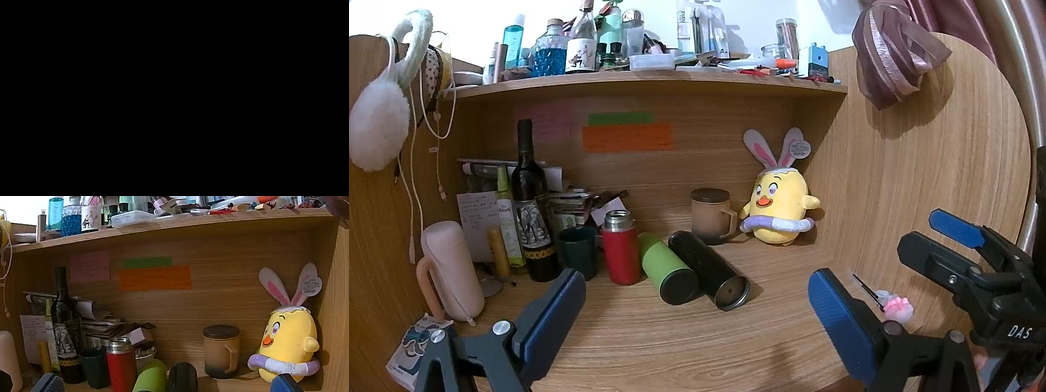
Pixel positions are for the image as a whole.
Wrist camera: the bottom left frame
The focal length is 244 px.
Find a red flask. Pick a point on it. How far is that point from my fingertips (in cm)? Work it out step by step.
Where the fingertips would meet: at (168, 375), depth ≈ 12.9 cm
Red flask: at (122, 366), depth ≈ 49.2 cm
Forward = object depth - fingertip depth = 49.2 - 12.9 = 36.3 cm
Right of the fingertips ≈ -9.3 cm
Down from the fingertips ≈ 8.6 cm
Total distance = √(forward² + right² + down²) = √(36.3² + (-9.3)² + 8.6²) = 38.4 cm
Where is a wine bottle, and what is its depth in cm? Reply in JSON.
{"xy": [66, 330], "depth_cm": 54.6}
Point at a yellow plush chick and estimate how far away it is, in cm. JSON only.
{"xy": [288, 346], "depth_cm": 44.4}
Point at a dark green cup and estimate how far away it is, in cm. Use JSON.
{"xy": [95, 368], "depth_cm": 53.0}
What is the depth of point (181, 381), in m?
0.461
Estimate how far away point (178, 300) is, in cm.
65.7
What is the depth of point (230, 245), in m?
0.590
